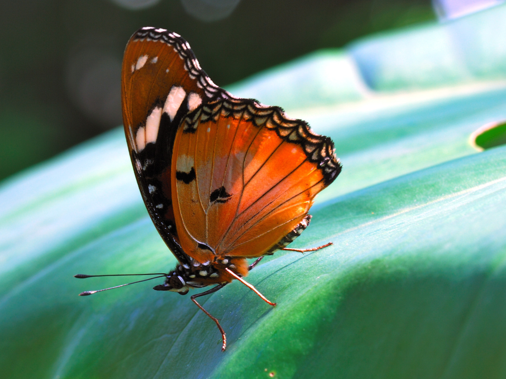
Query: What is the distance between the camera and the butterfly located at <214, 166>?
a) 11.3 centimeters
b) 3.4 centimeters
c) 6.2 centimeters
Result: a
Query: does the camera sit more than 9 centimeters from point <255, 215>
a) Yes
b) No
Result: a
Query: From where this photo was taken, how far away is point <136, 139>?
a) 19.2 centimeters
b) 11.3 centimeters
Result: b
